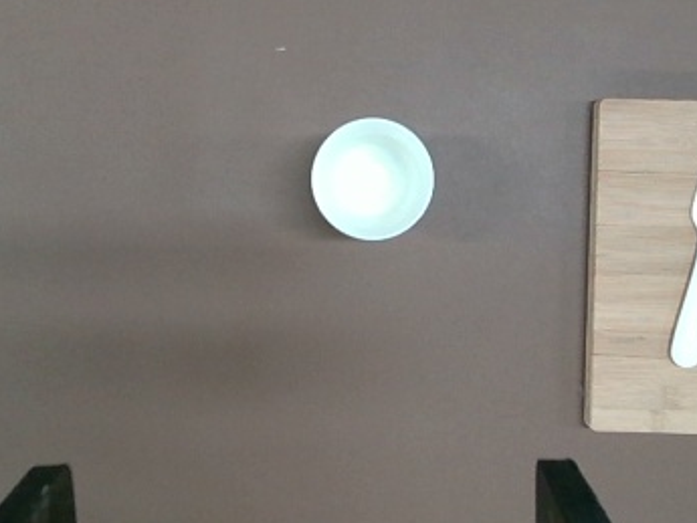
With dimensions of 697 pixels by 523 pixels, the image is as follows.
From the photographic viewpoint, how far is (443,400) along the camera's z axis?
580 mm

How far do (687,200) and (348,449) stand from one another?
302mm

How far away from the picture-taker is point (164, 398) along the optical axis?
58.3cm

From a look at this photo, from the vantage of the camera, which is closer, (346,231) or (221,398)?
(346,231)

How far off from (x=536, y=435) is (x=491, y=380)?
2.03 inches

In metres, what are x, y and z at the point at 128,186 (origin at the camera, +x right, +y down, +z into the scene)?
(-0.160, -0.055, 0.569)

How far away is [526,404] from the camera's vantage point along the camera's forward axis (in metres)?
0.58

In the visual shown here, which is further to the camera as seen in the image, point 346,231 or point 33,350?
point 33,350

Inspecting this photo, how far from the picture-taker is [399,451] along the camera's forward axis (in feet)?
1.92

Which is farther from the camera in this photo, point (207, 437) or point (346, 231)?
point (207, 437)

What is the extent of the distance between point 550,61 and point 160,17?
286 millimetres

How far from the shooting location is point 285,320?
1.892 ft

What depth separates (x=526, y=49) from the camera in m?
0.56

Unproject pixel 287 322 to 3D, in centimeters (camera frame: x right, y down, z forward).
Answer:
(-4.4, 4.3, 57.7)

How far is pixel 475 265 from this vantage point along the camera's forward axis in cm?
57.1

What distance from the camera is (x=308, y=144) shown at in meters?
0.56

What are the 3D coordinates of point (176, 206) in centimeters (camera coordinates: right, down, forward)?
(-12.5, -4.0, 57.0)

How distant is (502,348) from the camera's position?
576mm

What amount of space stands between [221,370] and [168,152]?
0.537ft

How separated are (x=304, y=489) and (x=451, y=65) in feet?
1.07

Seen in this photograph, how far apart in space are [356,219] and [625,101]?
207 mm
